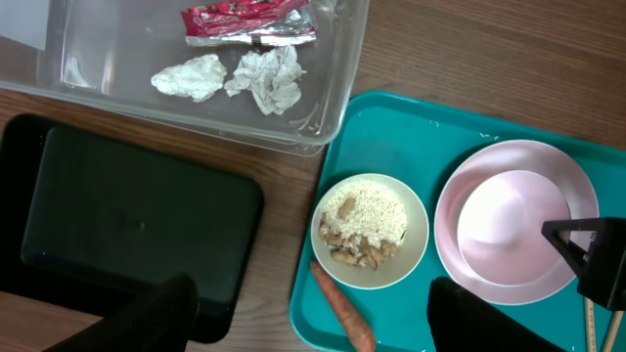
During a right-to-left gripper sweep in the camera's view, is the red-and-silver wrapper reached before or after the gripper's present spot? After.
Suppose two copies of the white paper at [33, 20] slid sideways at the same speed in opposite directions. Which way, right or left, is the one that exits the photo last going? Right.
